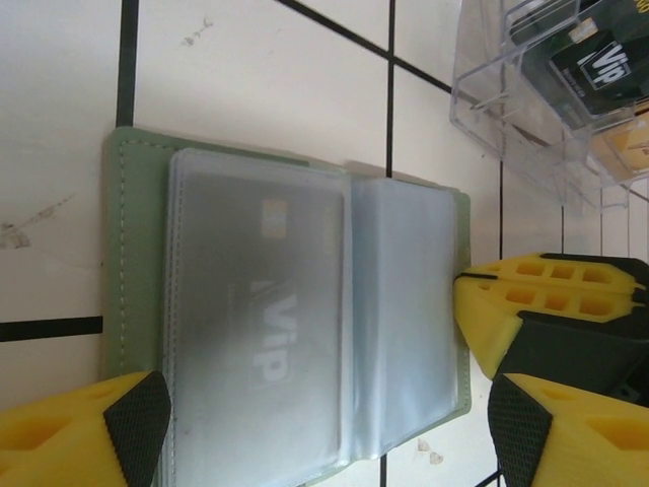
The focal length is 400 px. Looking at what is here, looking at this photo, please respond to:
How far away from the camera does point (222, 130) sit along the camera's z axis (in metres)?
0.113

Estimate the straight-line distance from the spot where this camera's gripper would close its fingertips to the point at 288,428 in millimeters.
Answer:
32

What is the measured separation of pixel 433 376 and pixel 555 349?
0.157ft

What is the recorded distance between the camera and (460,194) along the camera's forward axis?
0.641 feet

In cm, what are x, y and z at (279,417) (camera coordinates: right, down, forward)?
(-1.2, 4.9, 11.5)

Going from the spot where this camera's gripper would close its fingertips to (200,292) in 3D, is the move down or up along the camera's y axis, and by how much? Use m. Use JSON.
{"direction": "up", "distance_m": 0.022}

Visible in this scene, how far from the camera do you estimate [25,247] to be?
3.27 inches

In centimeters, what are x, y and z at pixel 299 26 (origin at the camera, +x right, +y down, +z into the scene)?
(-0.8, -7.2, 13.2)

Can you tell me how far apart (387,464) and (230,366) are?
3.56 inches

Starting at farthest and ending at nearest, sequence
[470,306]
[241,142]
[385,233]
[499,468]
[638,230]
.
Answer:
[638,230], [499,468], [470,306], [385,233], [241,142]

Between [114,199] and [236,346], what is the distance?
48mm

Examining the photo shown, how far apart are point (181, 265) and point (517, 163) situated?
21.1 cm

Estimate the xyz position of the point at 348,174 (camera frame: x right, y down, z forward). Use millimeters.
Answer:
(9, -25, 139)

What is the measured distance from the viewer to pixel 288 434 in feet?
0.384

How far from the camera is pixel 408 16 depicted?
0.171 m

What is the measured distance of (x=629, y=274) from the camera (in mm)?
152

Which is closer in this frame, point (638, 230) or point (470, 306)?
point (470, 306)

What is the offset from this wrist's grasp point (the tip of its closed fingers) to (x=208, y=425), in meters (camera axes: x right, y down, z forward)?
(-0.031, 0.012, 0.009)

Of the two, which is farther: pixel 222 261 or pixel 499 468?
pixel 499 468

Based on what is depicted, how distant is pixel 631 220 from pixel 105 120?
20.24 inches

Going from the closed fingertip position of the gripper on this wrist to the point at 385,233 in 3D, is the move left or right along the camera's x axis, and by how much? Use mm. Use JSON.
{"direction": "right", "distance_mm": 22}

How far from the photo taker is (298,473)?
0.393 ft

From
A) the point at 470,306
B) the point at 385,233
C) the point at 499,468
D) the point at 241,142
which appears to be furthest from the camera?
the point at 499,468

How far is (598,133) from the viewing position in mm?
237

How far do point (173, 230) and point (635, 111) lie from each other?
25.4cm

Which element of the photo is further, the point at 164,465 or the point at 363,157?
the point at 363,157

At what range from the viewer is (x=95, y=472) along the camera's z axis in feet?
0.220
